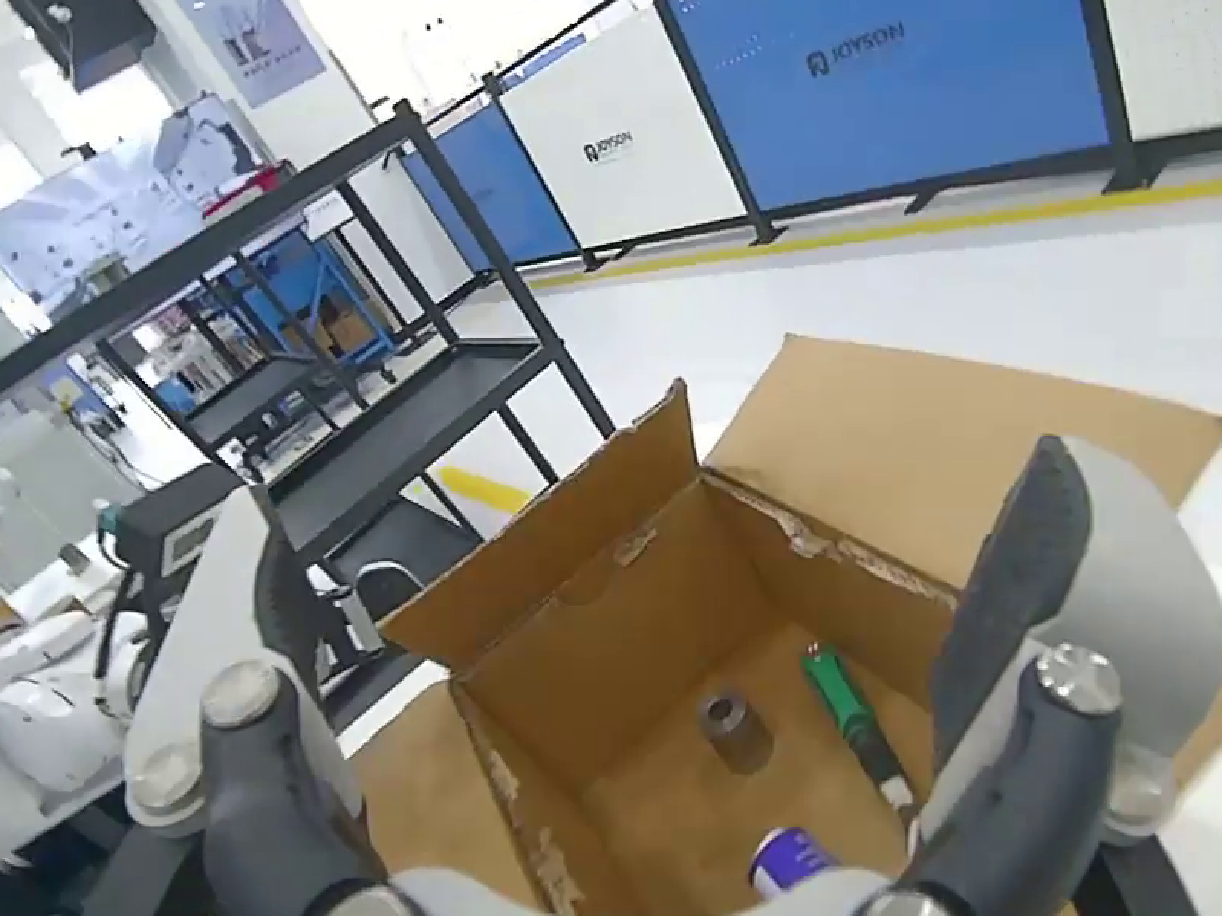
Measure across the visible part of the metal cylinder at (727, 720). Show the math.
Physical span ≈ 5.8 cm
Opposite edges: (709, 696), (761, 766)
Apparent span = √((761 − 709)² + (766 − 696)²) = 87 px
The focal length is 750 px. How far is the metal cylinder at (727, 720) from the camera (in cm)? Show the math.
Depth = focal length × physical span ÷ apparent span = 750 × 5.8 ÷ 87 = 50.0 cm
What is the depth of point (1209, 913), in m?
0.328
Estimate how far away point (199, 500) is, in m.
0.398
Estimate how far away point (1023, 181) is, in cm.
250.5
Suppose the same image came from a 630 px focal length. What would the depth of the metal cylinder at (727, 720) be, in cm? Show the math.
Depth = focal length × physical span ÷ apparent span = 630 × 5.8 ÷ 87 = 42.0 cm
